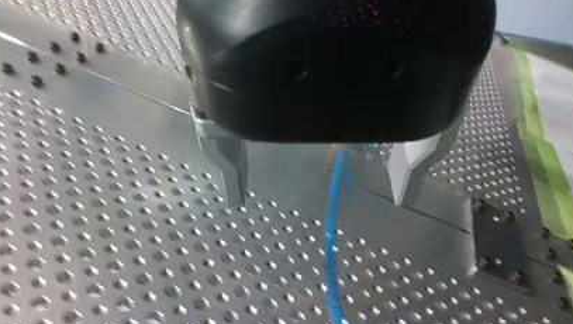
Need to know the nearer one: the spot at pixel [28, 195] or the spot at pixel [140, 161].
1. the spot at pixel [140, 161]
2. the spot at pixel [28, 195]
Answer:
2
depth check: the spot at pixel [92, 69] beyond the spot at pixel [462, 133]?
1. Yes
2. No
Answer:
2
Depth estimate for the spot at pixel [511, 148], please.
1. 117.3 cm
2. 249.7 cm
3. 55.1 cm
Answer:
3
